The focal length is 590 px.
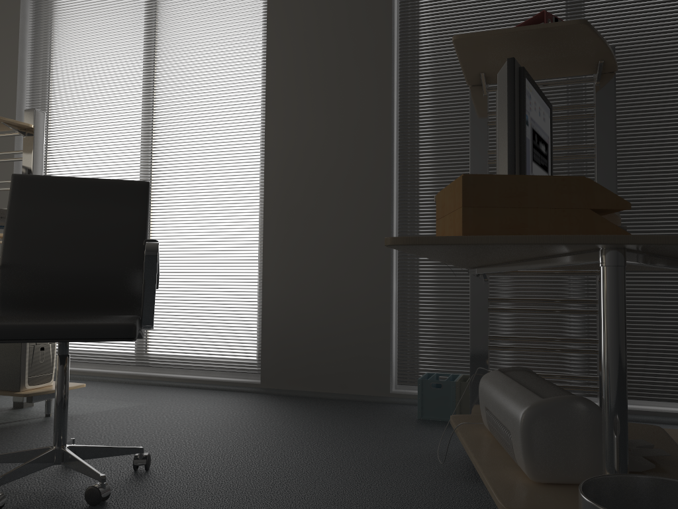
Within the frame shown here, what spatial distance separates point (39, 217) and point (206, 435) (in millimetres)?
1118

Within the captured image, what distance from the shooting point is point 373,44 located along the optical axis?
135 inches

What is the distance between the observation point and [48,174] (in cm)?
423

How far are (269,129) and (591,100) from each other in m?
1.84

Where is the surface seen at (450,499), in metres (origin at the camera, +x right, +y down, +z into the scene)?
(0.34, 0.75, 1.79)

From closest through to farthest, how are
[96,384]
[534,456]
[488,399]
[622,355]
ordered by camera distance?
1. [622,355]
2. [534,456]
3. [488,399]
4. [96,384]

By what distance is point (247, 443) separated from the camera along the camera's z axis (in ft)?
7.86

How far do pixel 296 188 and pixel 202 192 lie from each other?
0.68 m

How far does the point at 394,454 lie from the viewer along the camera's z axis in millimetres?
2256

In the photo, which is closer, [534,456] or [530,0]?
[534,456]

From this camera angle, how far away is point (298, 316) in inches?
137

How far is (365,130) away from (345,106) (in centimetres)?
20

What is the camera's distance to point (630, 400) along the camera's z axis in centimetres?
303

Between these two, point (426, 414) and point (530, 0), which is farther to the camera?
point (530, 0)

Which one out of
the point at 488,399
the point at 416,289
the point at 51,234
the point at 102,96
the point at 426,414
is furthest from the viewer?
the point at 102,96

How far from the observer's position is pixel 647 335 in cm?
295

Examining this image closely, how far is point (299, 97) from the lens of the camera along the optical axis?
11.7 ft

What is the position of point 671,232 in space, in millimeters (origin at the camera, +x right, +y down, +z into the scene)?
(1664, -111, 2943)

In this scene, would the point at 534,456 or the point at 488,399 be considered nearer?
the point at 534,456

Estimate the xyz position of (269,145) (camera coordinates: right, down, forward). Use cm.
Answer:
(-43, -67, 361)

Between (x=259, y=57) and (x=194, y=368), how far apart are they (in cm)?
204

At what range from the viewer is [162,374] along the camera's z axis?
12.8 ft

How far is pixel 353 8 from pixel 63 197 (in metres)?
2.12
